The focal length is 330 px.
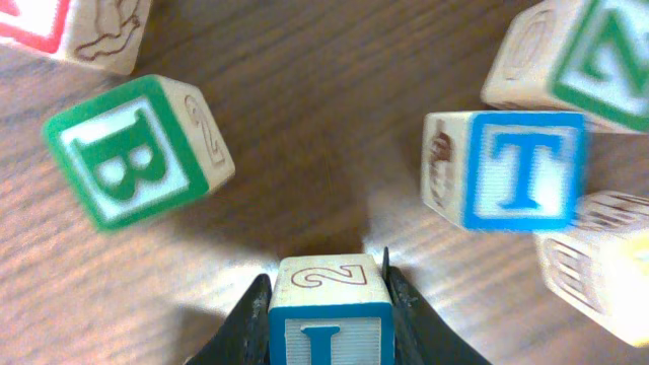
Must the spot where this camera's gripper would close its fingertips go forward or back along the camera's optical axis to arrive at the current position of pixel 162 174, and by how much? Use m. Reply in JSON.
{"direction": "back", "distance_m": 0.019}

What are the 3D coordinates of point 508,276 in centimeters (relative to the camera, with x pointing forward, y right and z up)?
(11.9, 6.8, -3.5)

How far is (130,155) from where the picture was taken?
75 millimetres

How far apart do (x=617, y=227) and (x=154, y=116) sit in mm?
125

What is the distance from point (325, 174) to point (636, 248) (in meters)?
0.087

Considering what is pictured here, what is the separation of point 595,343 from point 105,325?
0.181 meters

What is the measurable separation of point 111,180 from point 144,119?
0.016 m

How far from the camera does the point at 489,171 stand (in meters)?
0.080

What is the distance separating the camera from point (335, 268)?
0.092 metres

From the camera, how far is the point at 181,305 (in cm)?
11.3

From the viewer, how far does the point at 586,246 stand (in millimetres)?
93

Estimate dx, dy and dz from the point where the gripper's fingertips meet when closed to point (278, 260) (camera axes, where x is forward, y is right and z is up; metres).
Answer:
(0.018, -0.015, 0.008)

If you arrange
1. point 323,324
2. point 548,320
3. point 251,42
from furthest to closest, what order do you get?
point 548,320
point 251,42
point 323,324

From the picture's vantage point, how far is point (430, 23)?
0.336ft

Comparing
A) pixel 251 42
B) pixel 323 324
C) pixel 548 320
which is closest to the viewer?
pixel 323 324

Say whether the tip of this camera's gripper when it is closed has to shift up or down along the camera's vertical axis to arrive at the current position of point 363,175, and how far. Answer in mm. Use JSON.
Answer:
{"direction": "up", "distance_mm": 37}

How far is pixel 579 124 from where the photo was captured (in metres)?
0.078

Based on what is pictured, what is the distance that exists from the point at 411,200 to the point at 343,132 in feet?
0.107

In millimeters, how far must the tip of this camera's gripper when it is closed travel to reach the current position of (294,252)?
23

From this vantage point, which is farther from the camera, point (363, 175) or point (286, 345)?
point (363, 175)

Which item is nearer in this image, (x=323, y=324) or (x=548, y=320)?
(x=323, y=324)

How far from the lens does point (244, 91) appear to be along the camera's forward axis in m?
0.103

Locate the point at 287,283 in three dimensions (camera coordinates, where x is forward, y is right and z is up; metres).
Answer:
(0.084, -0.009, -0.026)

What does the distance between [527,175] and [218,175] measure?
0.256 ft

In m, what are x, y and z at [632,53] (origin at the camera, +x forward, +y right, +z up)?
(0.076, 0.073, 0.030)

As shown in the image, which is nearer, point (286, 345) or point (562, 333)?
point (286, 345)

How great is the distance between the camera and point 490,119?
78 mm
